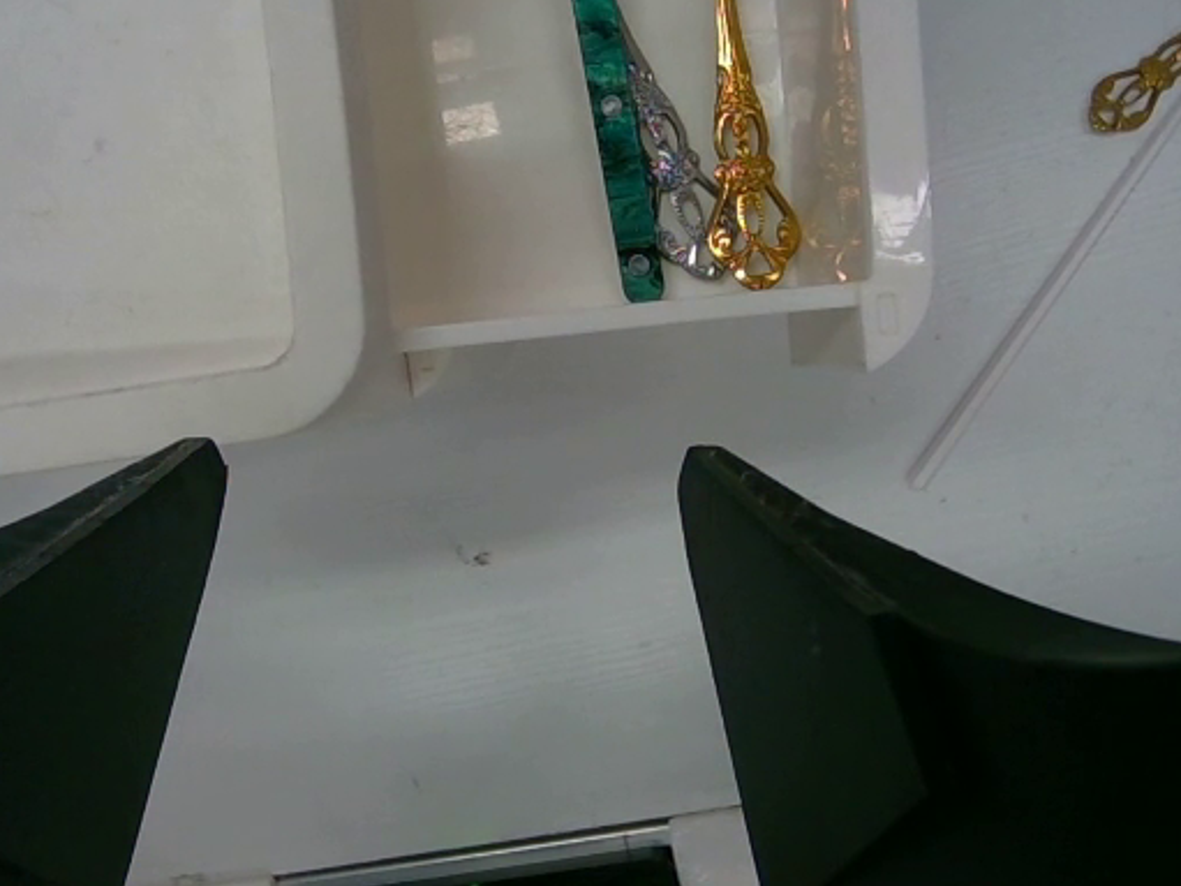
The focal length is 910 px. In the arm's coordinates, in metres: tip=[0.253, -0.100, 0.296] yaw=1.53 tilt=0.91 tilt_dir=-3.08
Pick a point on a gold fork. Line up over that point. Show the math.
Gold fork: pixel (740, 246)
Where the gripper would land: (550, 407)
Gap right in the image ≈ 0.064 m
Gap up in the image ≈ 0.052 m
Image right, in the arm's axes = (cos(yaw), sin(yaw)) = (cos(1.53), sin(1.53)) = (0.041, 0.999)
Image up, in the arm's axes = (-sin(yaw), cos(yaw)) = (-0.999, 0.041)
Move = gap right · image right + gap up · image up = 0.064 · (0.041, 0.999) + 0.052 · (-0.999, 0.041) = (-0.049, 0.066) m
New position = tip + move = (0.253, -0.100) + (-0.049, 0.066) = (0.204, -0.034) m
Length of the move = √((-0.049)² + 0.066²) = 0.082 m
Lined up to begin with (within 0.02 m)? 0.082 ≥ 0.02, so no
